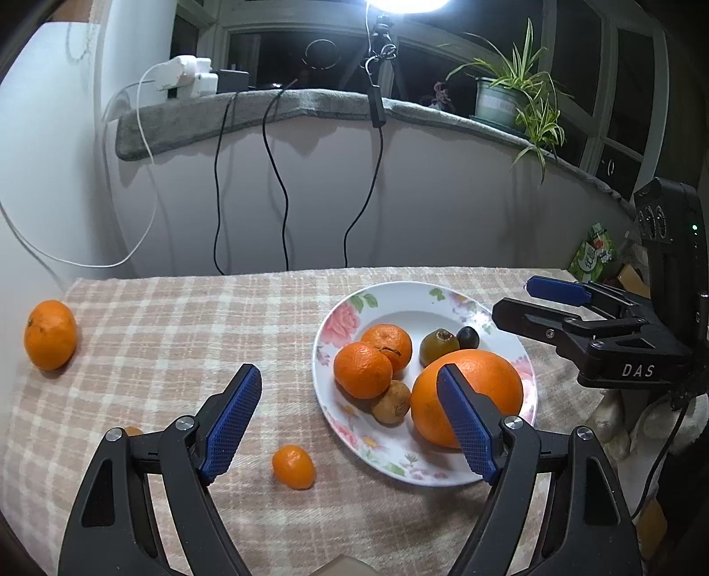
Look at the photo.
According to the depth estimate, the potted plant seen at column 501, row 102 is 39 cm from the camera.
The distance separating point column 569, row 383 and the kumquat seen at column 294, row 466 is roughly 27 cm.
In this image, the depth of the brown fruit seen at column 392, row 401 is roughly 16 cm.
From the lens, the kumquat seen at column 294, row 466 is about 13 cm away.
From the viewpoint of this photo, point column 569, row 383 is 21 cm away.
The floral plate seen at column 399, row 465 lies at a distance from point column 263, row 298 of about 19 cm.
